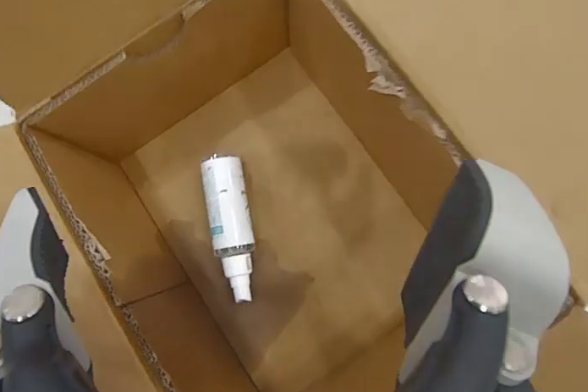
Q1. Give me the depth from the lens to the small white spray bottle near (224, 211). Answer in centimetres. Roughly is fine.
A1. 37 centimetres.

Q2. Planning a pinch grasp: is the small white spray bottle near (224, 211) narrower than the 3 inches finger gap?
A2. Yes.

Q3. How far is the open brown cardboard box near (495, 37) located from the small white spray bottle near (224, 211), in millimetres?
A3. 252 millimetres.

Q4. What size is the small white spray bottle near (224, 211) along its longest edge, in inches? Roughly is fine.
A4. 5 inches.

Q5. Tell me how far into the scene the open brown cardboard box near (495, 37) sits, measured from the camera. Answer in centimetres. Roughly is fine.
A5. 24 centimetres.

